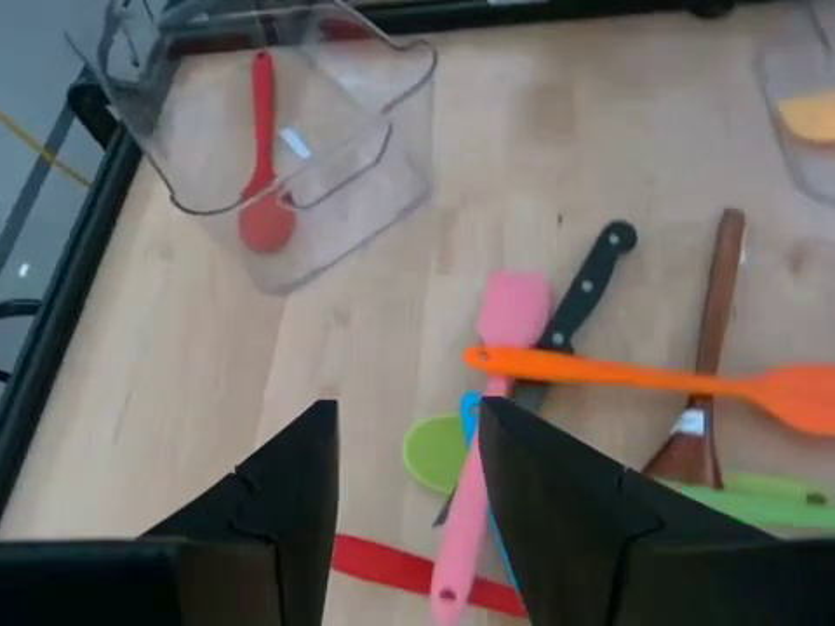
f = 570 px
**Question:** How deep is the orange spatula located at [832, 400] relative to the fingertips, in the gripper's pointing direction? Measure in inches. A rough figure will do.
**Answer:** 6 inches

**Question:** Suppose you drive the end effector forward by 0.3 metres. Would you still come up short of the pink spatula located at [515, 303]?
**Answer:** Nope

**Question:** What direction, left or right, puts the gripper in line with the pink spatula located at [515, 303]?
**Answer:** Right

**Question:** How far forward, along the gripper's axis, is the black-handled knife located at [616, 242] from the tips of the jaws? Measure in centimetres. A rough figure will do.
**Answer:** 23 centimetres

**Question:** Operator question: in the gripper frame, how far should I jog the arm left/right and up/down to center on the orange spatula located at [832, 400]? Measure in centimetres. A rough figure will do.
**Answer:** Right: 22 centimetres / down: 7 centimetres

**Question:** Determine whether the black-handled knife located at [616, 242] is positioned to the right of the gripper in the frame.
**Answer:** Yep

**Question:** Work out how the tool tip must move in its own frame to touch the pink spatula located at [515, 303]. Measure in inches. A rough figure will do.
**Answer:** Right: 3 inches / down: 2 inches / forward: 9 inches

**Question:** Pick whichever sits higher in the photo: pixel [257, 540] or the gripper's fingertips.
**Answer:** The gripper's fingertips

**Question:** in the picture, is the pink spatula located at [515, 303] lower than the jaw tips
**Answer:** Nope

